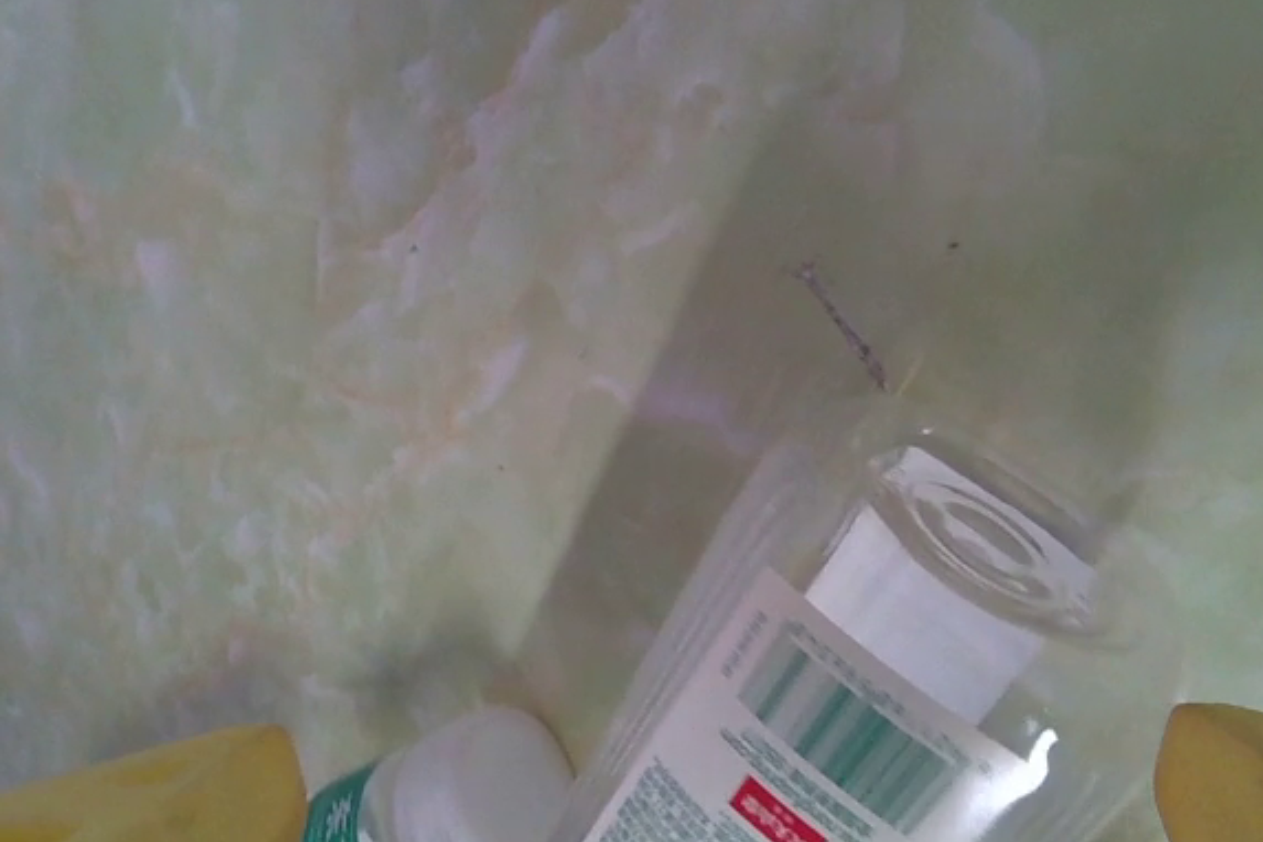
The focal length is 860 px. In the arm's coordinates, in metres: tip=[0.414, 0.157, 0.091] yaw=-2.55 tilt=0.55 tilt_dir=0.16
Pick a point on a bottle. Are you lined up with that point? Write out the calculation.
Bottle: pixel (898, 697)
Spot straight below the gripper: (770, 713)
Error right in the image ≈ 0.015 m
Error up in the image ≈ 0.007 m
Image right, in the arm's axes = (cos(yaw), sin(yaw)) = (cos(-2.55), sin(-2.55)) = (-0.830, -0.558)
Image up, in the arm's axes = (-sin(yaw), cos(yaw)) = (0.558, -0.830)
Move = error right × image right + error up × image up = 0.015 × (-0.830, -0.558) + 0.007 × (0.558, -0.830) = (-0.009, -0.014) m
Goal = tip + move = (0.414, 0.157) + (-0.009, -0.014) = (0.405, 0.143) m
Distance to move = √((-0.009)² + (-0.014)²) = 0.017 m
Lined up (within 0.02 m)? 0.017 < 0.02, so yes
